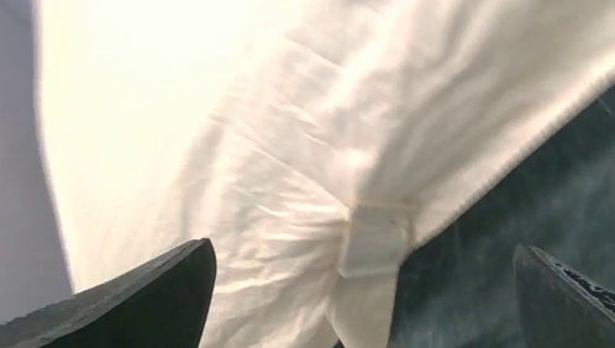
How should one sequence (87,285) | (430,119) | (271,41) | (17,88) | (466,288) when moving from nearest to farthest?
(430,119), (271,41), (87,285), (466,288), (17,88)

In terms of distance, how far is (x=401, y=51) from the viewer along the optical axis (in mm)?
169

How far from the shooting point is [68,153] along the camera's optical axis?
30.9 centimetres

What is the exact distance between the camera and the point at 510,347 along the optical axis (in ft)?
1.423

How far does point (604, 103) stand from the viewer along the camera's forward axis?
49.2 cm

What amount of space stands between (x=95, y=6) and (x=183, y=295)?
0.677ft

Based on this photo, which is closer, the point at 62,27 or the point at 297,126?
the point at 297,126

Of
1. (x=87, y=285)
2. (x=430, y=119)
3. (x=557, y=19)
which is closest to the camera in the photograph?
(x=557, y=19)

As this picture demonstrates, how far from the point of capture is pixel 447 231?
506 millimetres

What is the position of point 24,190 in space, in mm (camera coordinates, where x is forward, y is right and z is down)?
(622, -302, 19)

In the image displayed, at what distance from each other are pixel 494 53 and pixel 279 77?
0.256 feet

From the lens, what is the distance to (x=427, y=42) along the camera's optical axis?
164 mm

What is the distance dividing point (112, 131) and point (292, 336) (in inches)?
5.21

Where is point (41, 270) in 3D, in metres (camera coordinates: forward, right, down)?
(0.574, -0.264, 0.098)

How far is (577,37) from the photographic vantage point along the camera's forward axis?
15.4cm

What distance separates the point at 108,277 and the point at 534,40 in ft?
0.754

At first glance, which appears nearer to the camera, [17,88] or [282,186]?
[282,186]

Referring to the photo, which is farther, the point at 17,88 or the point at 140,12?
the point at 17,88

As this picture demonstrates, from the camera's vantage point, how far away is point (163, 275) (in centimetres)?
11.9

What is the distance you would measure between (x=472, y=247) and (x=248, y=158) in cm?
33.3

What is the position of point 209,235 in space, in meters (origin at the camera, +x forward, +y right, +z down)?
(0.240, -0.042, 0.027)

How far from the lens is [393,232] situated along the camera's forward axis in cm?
20.8
